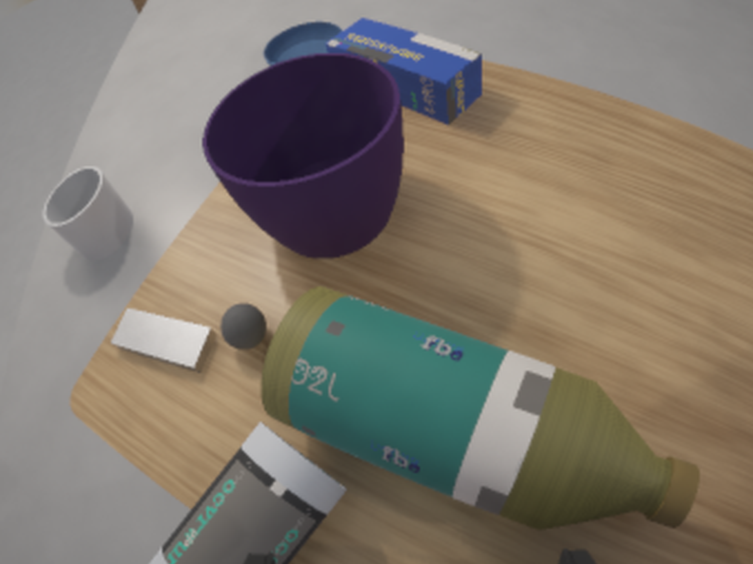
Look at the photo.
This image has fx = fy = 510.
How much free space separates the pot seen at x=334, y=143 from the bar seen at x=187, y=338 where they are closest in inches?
around 2.6 in
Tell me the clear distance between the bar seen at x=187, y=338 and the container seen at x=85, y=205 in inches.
around 2.6 in
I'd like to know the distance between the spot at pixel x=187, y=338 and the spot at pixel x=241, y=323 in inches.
around 1.8 in
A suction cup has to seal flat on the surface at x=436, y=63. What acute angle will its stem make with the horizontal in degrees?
around 90 degrees
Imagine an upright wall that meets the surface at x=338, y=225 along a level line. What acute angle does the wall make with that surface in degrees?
around 10 degrees
